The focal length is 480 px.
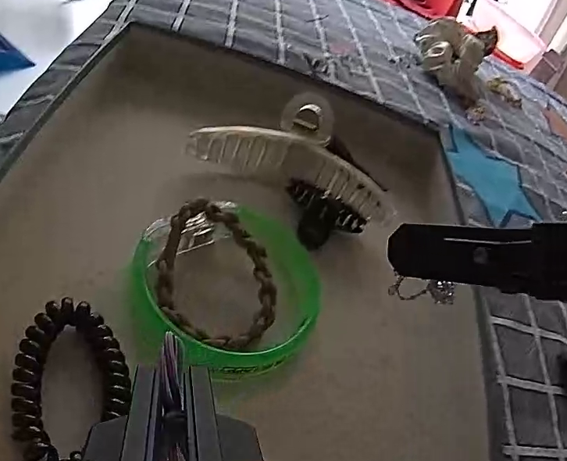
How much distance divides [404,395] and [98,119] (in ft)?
0.666

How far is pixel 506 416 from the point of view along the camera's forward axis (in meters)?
0.217

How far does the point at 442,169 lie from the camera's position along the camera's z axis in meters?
0.287

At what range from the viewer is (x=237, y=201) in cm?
23.5

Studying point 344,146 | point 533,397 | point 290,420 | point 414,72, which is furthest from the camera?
point 414,72

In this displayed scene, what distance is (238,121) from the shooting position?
0.283 m

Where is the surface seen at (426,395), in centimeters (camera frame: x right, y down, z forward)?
(6.7, 7.2, 20.2)

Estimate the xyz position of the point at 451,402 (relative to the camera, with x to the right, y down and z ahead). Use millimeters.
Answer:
(79, 75, 202)

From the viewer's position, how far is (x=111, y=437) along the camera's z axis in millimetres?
83

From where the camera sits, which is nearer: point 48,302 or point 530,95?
point 48,302

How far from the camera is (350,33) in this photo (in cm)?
48.2

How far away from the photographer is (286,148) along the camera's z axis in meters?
0.237

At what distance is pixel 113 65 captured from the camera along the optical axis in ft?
0.834

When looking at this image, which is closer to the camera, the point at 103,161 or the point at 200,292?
the point at 200,292

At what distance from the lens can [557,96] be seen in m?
0.728

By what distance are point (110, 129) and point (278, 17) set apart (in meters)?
0.271

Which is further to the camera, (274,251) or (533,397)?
(533,397)

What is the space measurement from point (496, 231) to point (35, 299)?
0.534ft

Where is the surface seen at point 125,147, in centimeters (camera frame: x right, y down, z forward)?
(-7.9, -4.3, 23.3)

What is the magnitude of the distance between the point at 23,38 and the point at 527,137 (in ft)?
4.569

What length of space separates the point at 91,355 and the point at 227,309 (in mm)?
57

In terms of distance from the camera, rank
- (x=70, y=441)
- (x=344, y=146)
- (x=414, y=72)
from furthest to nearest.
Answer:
(x=414, y=72) → (x=344, y=146) → (x=70, y=441)

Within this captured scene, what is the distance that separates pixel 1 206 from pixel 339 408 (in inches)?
6.07
